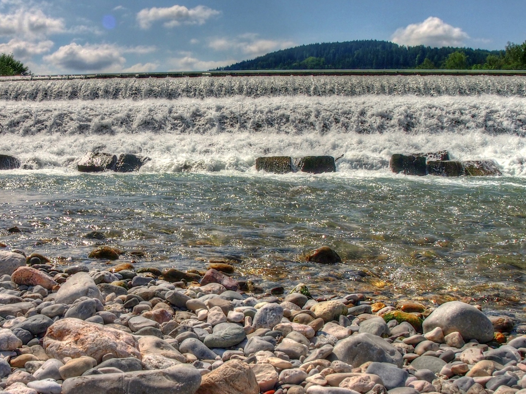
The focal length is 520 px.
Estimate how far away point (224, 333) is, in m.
3.137
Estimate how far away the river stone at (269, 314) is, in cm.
341.4
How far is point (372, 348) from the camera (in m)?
2.838
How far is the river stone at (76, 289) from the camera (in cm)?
368.6
